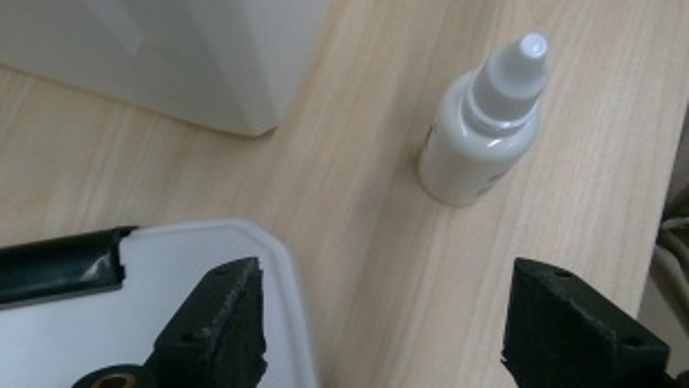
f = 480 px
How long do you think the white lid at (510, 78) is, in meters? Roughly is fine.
approx. 0.03 m
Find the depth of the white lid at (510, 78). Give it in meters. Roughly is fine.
approx. 0.12 m
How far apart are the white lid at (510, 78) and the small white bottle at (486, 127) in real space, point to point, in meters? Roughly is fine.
approx. 0.02 m
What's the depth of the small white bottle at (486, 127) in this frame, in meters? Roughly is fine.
approx. 0.13 m
